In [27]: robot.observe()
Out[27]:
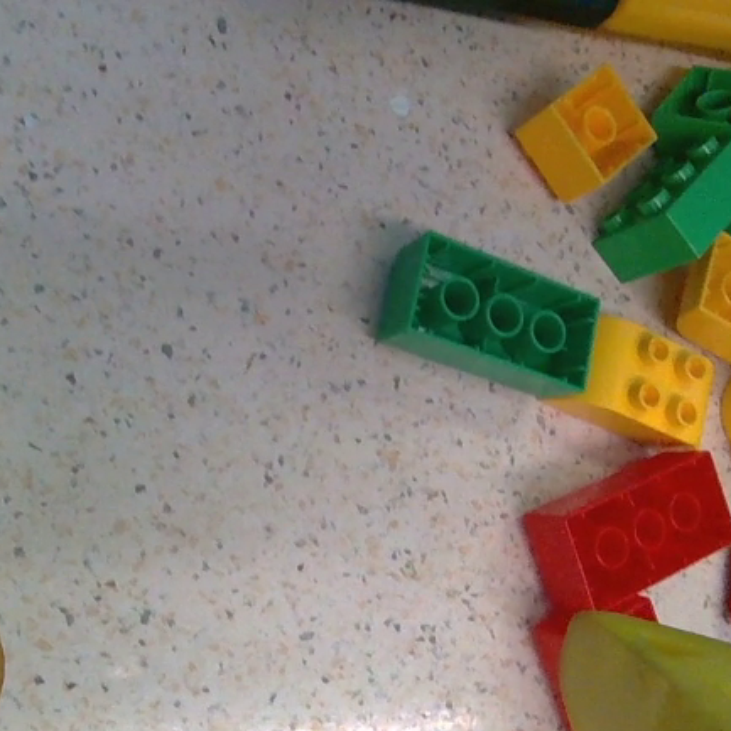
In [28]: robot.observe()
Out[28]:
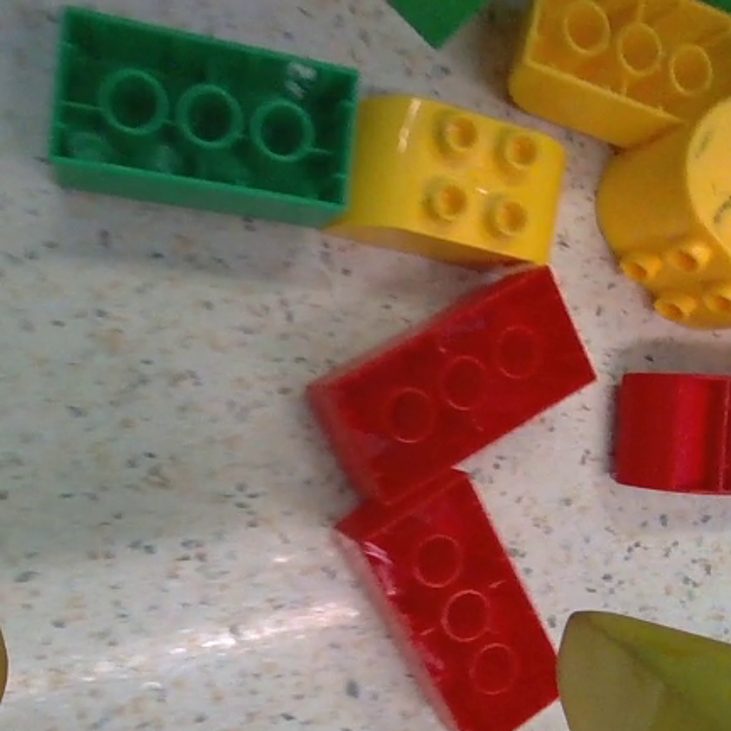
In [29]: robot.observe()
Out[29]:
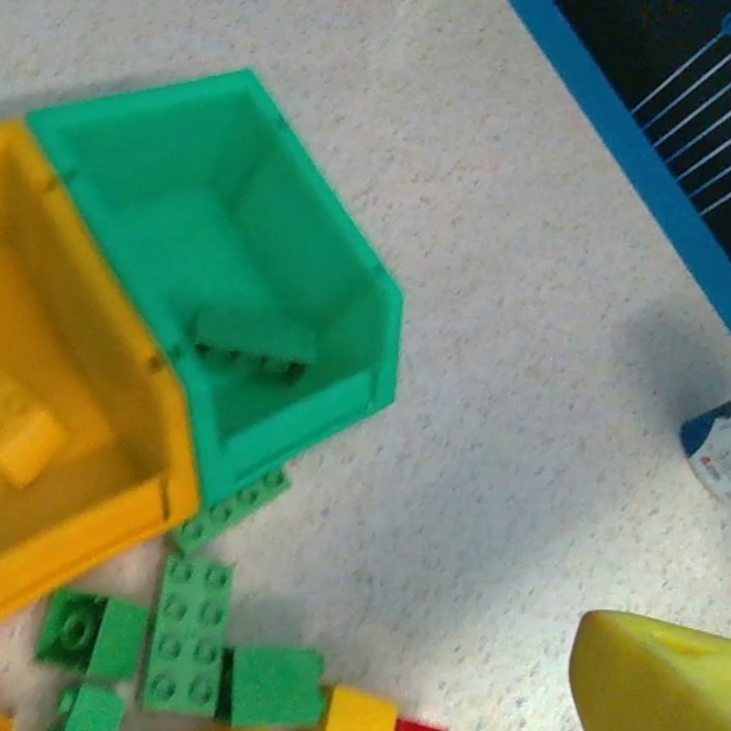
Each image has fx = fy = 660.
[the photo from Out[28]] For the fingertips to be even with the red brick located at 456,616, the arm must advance 5.0 centimeters.
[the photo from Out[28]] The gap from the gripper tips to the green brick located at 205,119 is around 11.0 centimeters.
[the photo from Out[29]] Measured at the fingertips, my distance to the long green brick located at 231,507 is 21.7 centimeters.
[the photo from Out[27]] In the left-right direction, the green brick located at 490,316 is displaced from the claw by 6.6 centimeters to the right.
